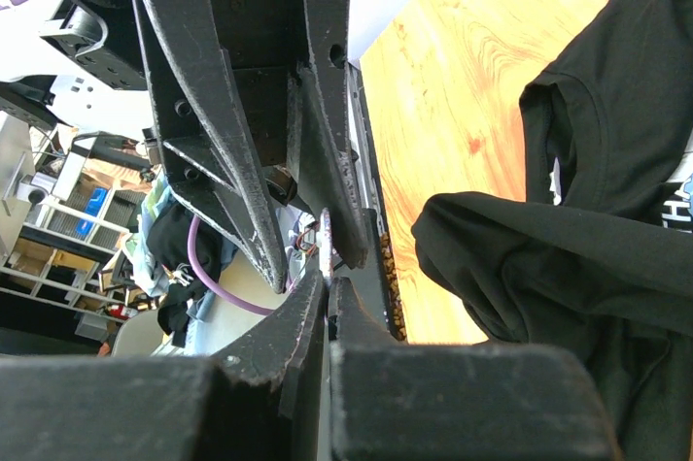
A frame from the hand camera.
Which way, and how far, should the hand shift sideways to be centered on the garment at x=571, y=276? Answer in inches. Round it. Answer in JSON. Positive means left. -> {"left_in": -5}
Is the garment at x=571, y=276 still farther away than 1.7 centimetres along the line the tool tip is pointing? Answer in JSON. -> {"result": true}
